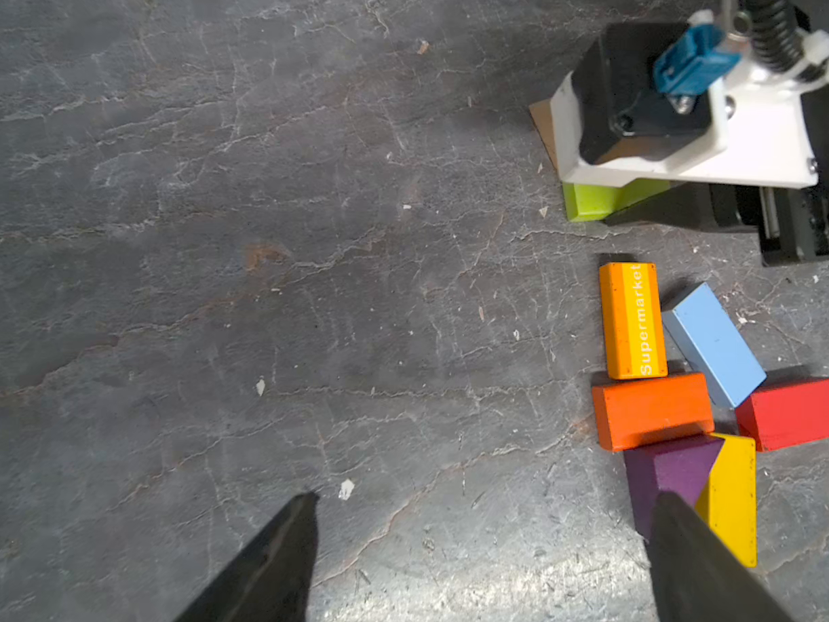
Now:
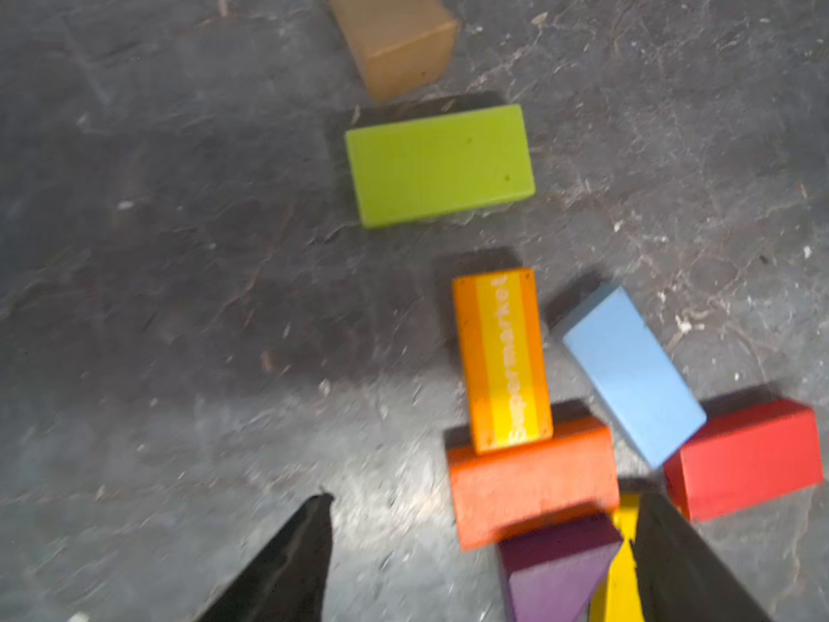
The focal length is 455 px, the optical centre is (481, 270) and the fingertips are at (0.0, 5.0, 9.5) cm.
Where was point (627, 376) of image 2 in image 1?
[713, 340]
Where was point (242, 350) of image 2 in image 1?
[467, 304]
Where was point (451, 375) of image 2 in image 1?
[596, 335]
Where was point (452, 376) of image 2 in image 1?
[596, 336]
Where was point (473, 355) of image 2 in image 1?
[619, 311]
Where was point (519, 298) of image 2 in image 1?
[647, 279]
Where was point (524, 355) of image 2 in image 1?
[649, 317]
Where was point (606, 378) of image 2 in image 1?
[700, 338]
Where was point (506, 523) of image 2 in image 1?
[639, 433]
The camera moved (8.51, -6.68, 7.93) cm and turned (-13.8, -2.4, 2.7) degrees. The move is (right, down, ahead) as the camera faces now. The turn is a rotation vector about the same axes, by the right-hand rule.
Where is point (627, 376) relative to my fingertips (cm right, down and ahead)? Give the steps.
Same point in image 1: (713, 340)
Lens distortion: small
With the camera's turn undone = (713, 340) rotated by (13.8, 2.4, -2.7) degrees = (737, 218)
Parallax in y = 218 - 376 = -158 px
Pixels from centre = 218 - 270 = -52 px
Depth = (focal length × move down - pixels from centre × move ahead) / parallax = (455 × (-6.68) - (-52) × 7.93) / (-158) = (-3039.4 - (-412.36)) / (-158) = -2627.04 / (-158) = 16.6 cm
Right of the camera ≈ 5.4 cm
Down from the camera ≈ 3.6 cm
Offset = (right, down, depth) - fingertips = (5.4, 3.6, 16.6) - (0.0, 5.0, 9.5) = (5.4, -1.4, 7.1) cm
Would the fingertips close on that exact spot? no
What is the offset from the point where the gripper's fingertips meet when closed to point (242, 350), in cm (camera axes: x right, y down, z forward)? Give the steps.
Same point in image 1: (467, 304)
Lens distortion: small
With the camera's turn undone = (467, 304) rotated by (13.8, 2.4, -2.7) degrees = (485, 194)
Parallax in x = 485 - 242 = 243 px
Pixels from centre = 485 - 481 = 4 px
Depth = (focal length × move right - pixels from centre × move ahead) / parallax = (455 × 8.51 - 4 × 7.93) / 243 = (3872.05 - 31.72) / 243 = 3840.33 / 243 = 15.8 cm
Right of the camera ≈ -8.3 cm
Down from the camera ≈ 2.6 cm
Offset = (right, down, depth) - fingertips = (-8.3, 2.6, 15.8) - (0.0, 5.0, 9.5) = (-8.3, -2.4, 6.3) cm
Would the fingertips close on that exact spot? no
